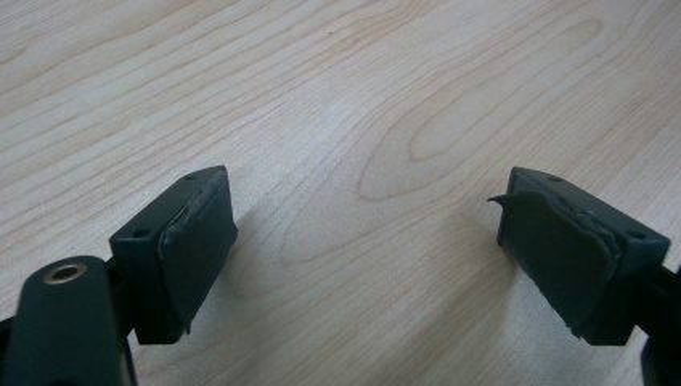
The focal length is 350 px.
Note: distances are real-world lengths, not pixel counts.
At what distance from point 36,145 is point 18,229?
0.029m

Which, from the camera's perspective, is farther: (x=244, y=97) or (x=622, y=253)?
(x=244, y=97)

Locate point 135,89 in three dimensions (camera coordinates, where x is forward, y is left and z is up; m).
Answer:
(0.125, 0.074, 0.037)

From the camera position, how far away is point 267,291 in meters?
0.097

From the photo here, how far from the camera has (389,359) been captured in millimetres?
91

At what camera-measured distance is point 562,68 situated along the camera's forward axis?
0.428ft

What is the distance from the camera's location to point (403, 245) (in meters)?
0.103

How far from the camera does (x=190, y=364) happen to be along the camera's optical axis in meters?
0.090

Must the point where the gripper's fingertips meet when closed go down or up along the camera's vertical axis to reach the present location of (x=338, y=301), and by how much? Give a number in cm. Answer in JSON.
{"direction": "down", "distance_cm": 2.8}

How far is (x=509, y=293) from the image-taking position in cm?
9.8

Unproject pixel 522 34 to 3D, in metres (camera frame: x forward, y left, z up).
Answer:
(0.137, -0.072, 0.063)

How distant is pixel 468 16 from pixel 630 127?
0.072m

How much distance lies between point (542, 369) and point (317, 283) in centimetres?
6.3

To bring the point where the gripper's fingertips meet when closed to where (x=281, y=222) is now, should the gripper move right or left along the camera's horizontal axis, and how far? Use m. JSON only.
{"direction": "left", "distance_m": 0.028}

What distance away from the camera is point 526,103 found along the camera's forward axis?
123 millimetres

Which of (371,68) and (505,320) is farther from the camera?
(371,68)

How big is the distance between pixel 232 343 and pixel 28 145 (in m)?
0.096

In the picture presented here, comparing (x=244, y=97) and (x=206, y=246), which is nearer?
(x=206, y=246)

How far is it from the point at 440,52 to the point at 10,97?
0.157m

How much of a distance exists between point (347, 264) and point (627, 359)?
7.4 cm

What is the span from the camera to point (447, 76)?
0.419ft

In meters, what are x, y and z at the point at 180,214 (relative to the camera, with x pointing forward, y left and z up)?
(0.069, 0.032, -0.004)

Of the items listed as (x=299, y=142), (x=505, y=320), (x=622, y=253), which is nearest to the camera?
(x=622, y=253)

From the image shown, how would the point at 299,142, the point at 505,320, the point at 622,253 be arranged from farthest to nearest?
the point at 299,142
the point at 505,320
the point at 622,253

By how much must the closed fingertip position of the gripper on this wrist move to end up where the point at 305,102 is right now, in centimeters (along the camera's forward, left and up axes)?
(1.1, 2.2, 3.4)

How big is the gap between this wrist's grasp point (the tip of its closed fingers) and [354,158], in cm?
1.4

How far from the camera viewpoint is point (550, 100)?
12.4 centimetres
